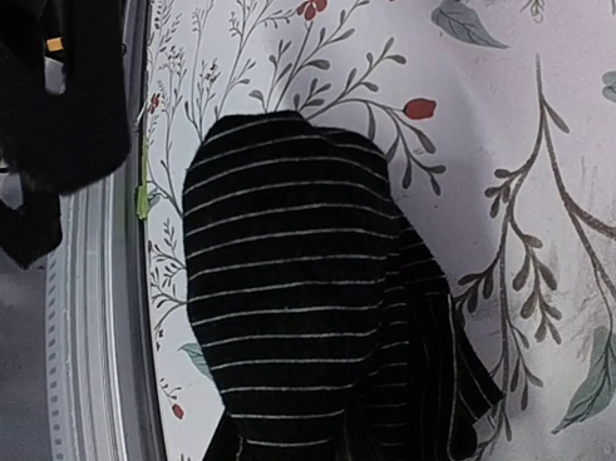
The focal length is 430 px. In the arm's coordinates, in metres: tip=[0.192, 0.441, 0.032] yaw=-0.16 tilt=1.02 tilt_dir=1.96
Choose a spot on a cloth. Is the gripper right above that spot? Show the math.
Cloth: pixel (335, 348)
Spot straight below the gripper: (294, 408)
Offset right in the picture ≈ 0.024 m
Offset up in the picture ≈ 0.014 m
Picture right, in the arm's axes = (cos(yaw), sin(yaw)) = (cos(-0.16), sin(-0.16)) = (0.987, -0.159)
Picture up, in the arm's axes = (-sin(yaw), cos(yaw)) = (0.159, 0.987)
Move = offset right * picture right + offset up * picture up = 0.024 * (0.987, -0.159) + 0.014 * (0.159, 0.987) = (0.026, 0.010) m
New position = tip + move = (0.192, 0.441) + (0.026, 0.010) = (0.218, 0.451) m
Distance to move = sqrt(0.026^2 + 0.010^2) = 0.028 m
Lined up (within 0.02 m)? 0.028 >= 0.02, so no
